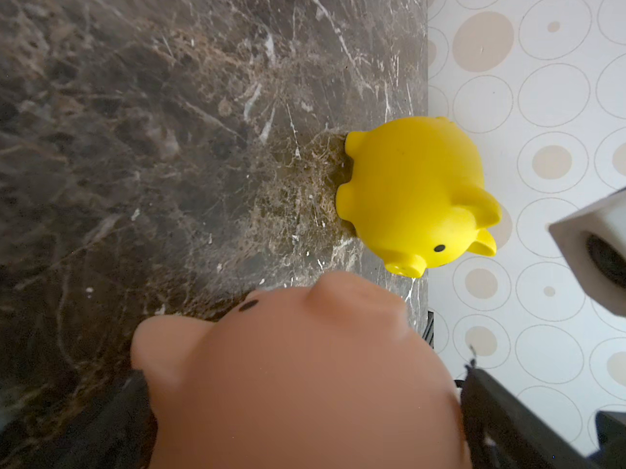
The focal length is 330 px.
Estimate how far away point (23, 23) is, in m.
0.09
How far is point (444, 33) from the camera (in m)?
0.67
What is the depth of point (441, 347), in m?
0.71
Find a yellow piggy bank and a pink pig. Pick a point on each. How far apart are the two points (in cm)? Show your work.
Yellow piggy bank: pixel (420, 208), depth ≈ 21.8 cm
Pink pig: pixel (304, 395), depth ≈ 7.8 cm
Gap in the image plane ≈ 8.8 cm
Depth gap = 21.8 - 7.8 = 14.0 cm
Distance = √(gap in the image plane² + depth gap²) = √(8.8² + 14.0²) = 16.5 cm
